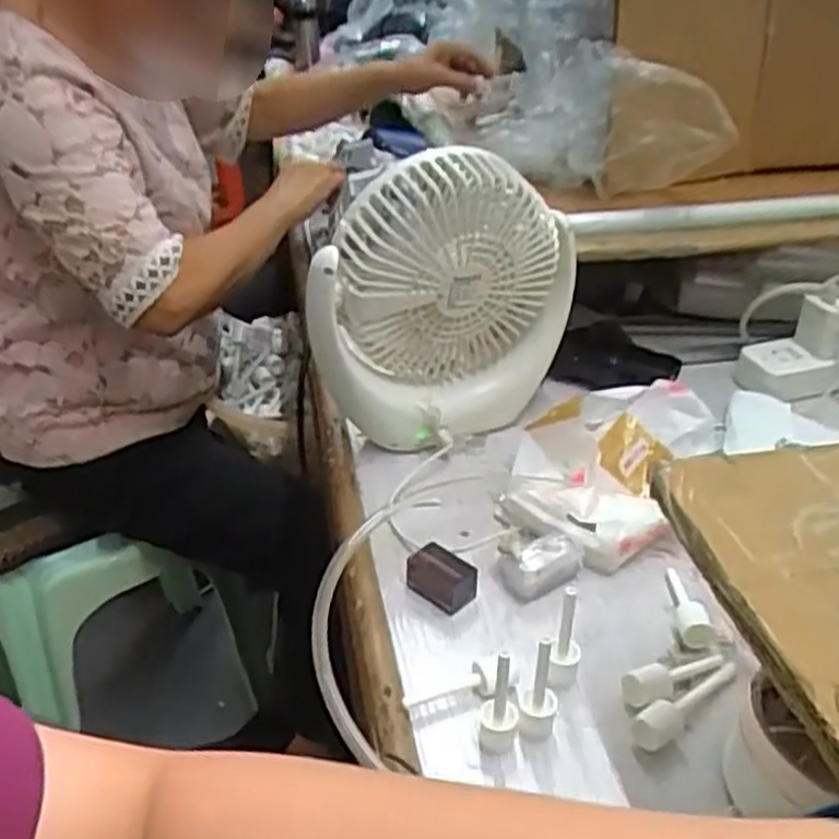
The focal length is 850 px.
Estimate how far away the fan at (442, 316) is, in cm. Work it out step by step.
Edge pixels: (429, 149), (429, 447)
Actual size ~ 21.6 cm
Size in pixels = 447 - 149 = 298 px
Distance from the camera = focal length * actual size / size in pixels = 850 * 21.6 / 298 = 61.6 cm
